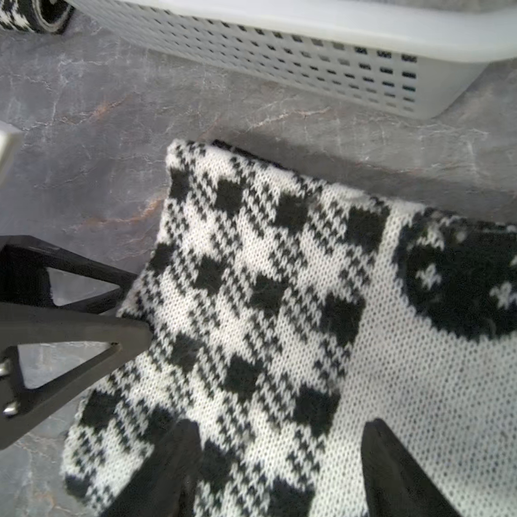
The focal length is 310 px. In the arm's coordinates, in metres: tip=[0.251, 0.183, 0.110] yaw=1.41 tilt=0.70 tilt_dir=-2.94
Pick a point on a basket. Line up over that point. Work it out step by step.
Basket: at (316, 59)
Where the gripper would land: (309, 403)
Gap right in the picture: about 0.009 m
Gap up in the picture: about 0.158 m
Picture right, in the arm's axes = (cos(yaw), sin(yaw)) = (cos(1.41), sin(1.41)) = (0.160, 0.987)
Picture up, in the arm's axes = (-sin(yaw), cos(yaw)) = (-0.987, 0.160)
Move = gap right * picture right + gap up * picture up = 0.009 * (0.160, 0.987) + 0.158 * (-0.987, 0.160) = (-0.155, 0.034) m
Goal = tip + move = (0.251, 0.183) + (-0.155, 0.034) = (0.096, 0.217) m
Distance to move = sqrt((-0.155)^2 + 0.034^2) = 0.159 m
Lined up before the move (within 0.02 m)? 0.159 >= 0.02, so no
